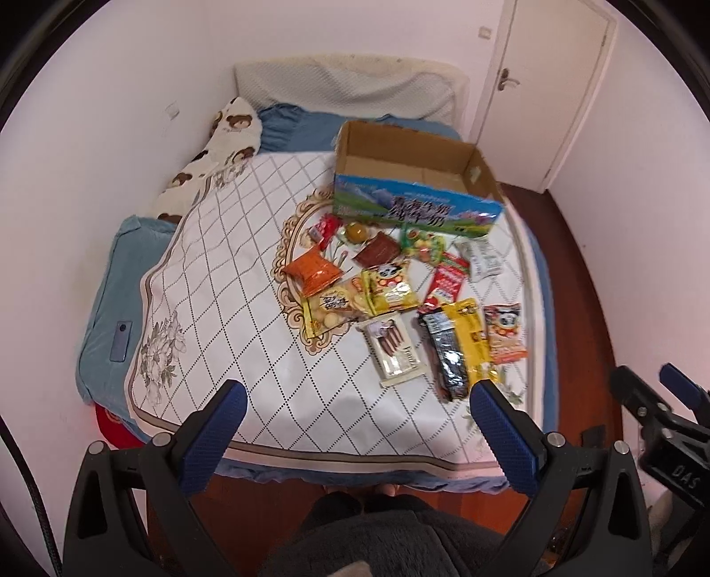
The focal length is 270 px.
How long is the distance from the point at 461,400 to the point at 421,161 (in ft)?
1.82

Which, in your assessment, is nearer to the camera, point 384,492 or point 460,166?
point 460,166

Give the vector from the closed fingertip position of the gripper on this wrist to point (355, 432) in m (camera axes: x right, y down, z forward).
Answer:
(-0.002, 0.177, 0.275)

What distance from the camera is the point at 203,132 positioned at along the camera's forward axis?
1.13 meters

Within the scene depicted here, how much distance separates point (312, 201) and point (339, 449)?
1.590 ft

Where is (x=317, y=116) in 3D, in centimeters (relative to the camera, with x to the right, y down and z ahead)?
(-23.7, -110.4, 137.7)

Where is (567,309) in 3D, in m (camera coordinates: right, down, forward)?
(1.369, 0.059, 1.403)

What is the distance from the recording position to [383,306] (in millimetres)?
452

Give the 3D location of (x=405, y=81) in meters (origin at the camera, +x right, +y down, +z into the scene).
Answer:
(0.294, -1.333, 1.265)

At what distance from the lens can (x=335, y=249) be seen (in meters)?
0.52

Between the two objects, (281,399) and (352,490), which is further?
(352,490)

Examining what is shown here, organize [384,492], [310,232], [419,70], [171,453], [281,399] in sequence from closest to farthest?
[171,453] < [281,399] < [310,232] < [384,492] < [419,70]

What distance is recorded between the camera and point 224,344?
427 millimetres

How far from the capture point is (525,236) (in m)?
0.53

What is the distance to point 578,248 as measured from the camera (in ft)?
5.46

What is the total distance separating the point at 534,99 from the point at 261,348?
222.7cm

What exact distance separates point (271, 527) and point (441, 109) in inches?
96.28

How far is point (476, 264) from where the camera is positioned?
0.48 metres

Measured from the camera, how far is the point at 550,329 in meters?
0.47

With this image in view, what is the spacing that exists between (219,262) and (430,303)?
40.8 centimetres

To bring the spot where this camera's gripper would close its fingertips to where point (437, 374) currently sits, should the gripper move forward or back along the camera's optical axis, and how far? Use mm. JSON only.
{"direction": "forward", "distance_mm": 286}

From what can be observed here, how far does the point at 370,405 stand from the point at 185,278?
16.72 inches

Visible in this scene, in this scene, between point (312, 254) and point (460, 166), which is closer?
point (312, 254)

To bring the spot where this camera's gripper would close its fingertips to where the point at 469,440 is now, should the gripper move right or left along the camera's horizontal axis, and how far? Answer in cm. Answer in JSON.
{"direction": "right", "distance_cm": 18.7}

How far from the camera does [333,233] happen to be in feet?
1.73

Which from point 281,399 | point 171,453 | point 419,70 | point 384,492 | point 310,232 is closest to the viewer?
point 171,453

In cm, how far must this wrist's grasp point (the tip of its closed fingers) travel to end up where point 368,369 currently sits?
30.6
